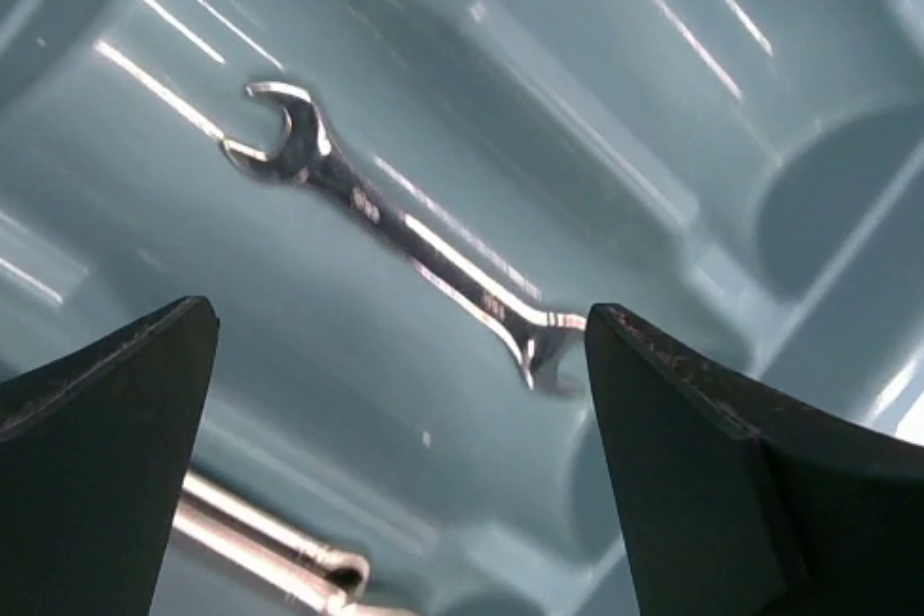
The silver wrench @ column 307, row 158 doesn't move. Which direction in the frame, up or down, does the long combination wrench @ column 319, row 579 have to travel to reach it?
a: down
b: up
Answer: b: up
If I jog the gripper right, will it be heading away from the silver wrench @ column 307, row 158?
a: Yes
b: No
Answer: a: Yes
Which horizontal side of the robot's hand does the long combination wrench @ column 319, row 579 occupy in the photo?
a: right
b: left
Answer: b: left
